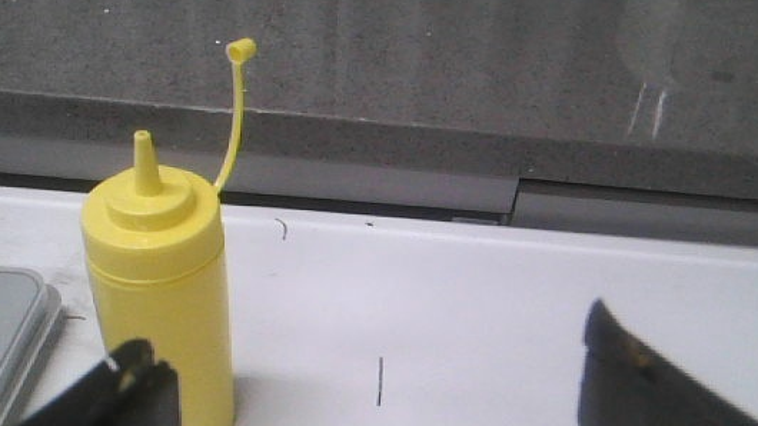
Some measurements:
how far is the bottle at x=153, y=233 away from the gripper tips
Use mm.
208 mm
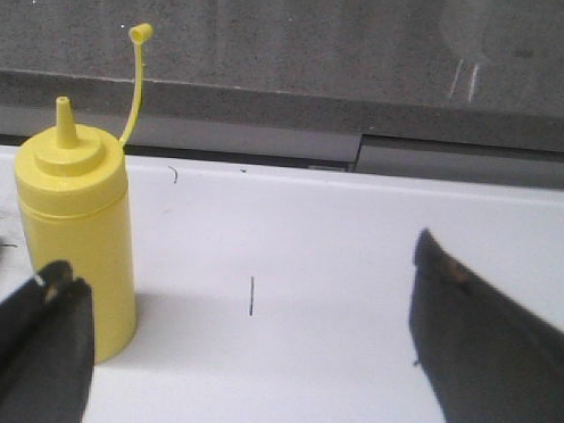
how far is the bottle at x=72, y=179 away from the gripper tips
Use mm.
209 mm
